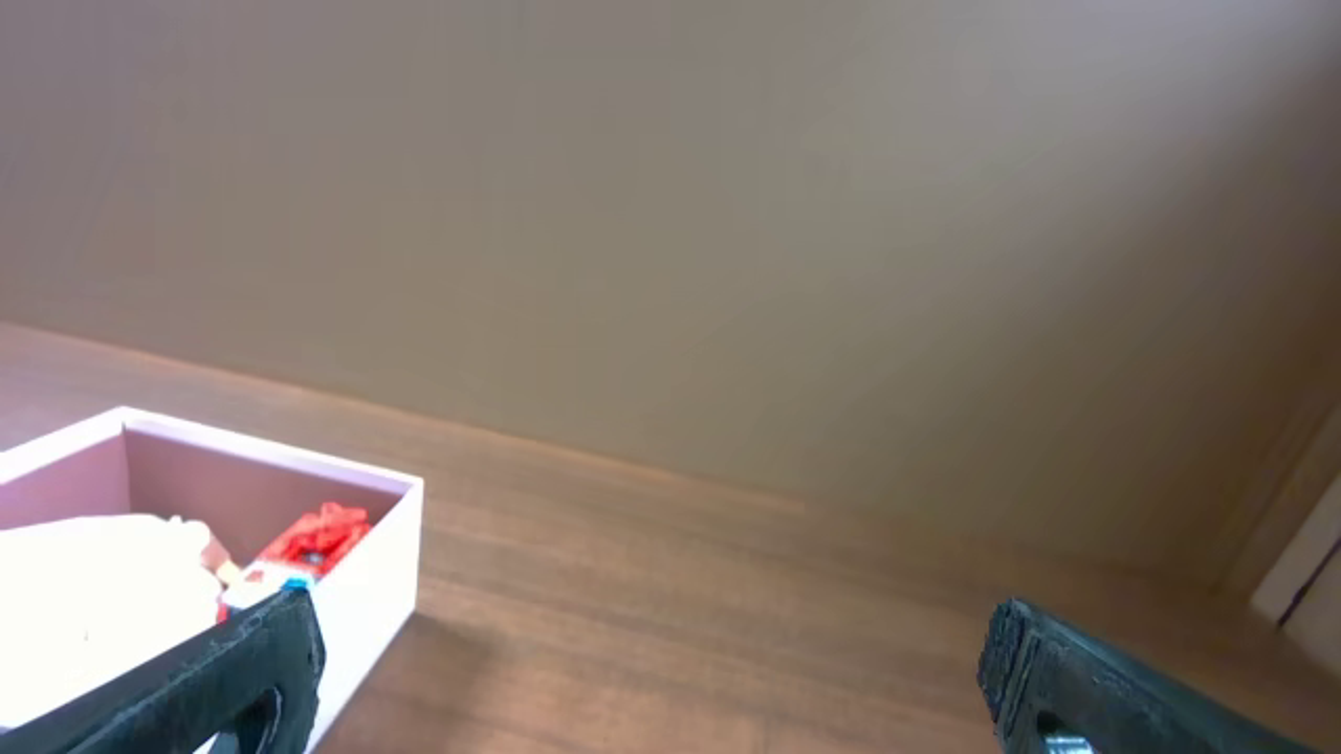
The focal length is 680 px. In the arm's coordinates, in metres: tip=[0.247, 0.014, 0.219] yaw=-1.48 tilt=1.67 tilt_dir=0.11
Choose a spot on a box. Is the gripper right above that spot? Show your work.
Box: pixel (133, 461)
Going straight down, the gripper lands: below the image
Error right in the image ~ -0.288 m
Error up in the image ~ 0.283 m
Image right, in the arm's axes = (cos(yaw), sin(yaw)) = (cos(-1.48), sin(-1.48)) = (0.091, -0.996)
Image up, in the arm's axes = (-sin(yaw), cos(yaw)) = (0.996, 0.091)
Move = error right * image right + error up * image up = -0.288 * (0.091, -0.996) + 0.283 * (0.996, 0.091) = (0.256, 0.313) m
Goal = tip + move = (0.247, 0.014) + (0.256, 0.313) = (0.503, 0.327) m
Length of the move = sqrt(0.256**2 + 0.313**2) = 0.404 m
Lined up (within 0.02 m)? 0.404 >= 0.02, so no
